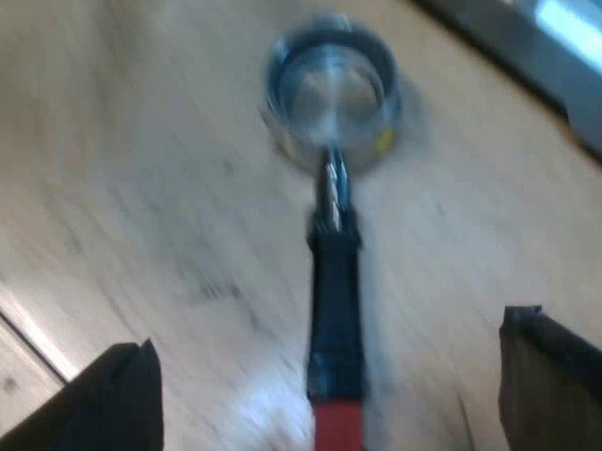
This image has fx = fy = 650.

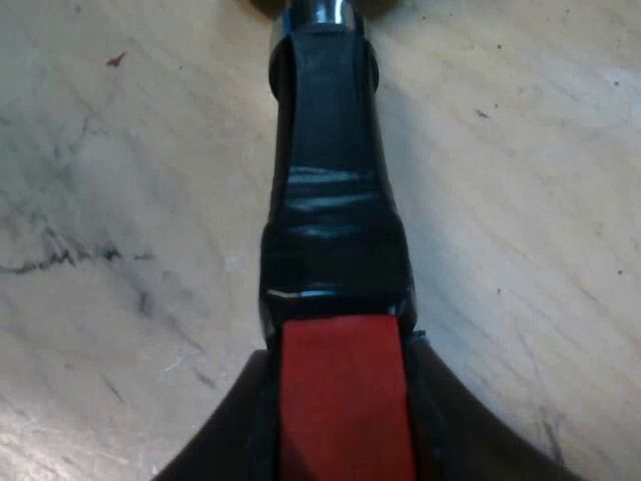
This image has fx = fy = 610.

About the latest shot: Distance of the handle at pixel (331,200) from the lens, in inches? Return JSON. {"answer_in": 4.4}
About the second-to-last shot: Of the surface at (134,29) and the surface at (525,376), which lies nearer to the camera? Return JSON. {"answer": "surface at (525,376)"}
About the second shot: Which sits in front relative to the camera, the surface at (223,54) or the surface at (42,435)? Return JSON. {"answer": "surface at (42,435)"}
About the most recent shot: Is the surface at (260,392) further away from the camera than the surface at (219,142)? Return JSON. {"answer": false}
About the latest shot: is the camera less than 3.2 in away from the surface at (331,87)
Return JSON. {"answer": false}
